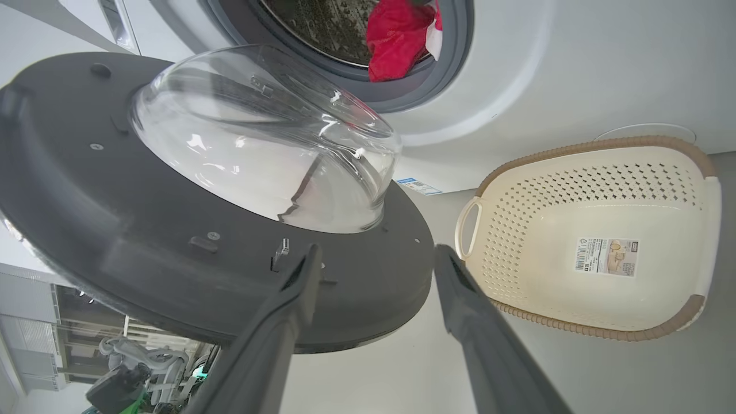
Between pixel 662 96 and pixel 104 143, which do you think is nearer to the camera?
pixel 104 143

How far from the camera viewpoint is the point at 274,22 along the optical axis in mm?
446

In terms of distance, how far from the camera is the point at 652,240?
0.382 metres

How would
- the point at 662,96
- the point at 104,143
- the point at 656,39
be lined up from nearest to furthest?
the point at 104,143, the point at 656,39, the point at 662,96

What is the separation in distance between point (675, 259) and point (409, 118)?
429 mm

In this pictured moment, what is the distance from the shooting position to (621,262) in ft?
1.333

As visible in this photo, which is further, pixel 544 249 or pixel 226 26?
pixel 544 249

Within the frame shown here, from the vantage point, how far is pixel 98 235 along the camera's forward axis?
0.156m

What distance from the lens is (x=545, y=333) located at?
47.3 centimetres

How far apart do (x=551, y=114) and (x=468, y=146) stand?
14.3cm

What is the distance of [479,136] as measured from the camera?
1.447 feet

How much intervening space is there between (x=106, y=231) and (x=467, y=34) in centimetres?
36.4

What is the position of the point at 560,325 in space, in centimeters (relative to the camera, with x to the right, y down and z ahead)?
(23.1, 11.2, 32.7)

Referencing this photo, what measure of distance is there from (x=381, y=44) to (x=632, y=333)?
505 mm

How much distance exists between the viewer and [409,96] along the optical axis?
430mm

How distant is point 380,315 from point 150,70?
319mm

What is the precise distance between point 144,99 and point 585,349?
625 millimetres

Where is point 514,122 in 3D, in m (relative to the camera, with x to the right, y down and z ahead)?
(0.207, -0.150, 0.387)

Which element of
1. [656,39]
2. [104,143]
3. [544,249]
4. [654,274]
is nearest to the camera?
[104,143]

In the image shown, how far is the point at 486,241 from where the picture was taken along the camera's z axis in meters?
0.505

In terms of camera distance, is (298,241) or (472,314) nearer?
(472,314)

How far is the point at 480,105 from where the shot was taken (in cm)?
39.5

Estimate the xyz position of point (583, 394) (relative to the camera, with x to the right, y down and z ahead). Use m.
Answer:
(0.325, 0.243, 0.404)
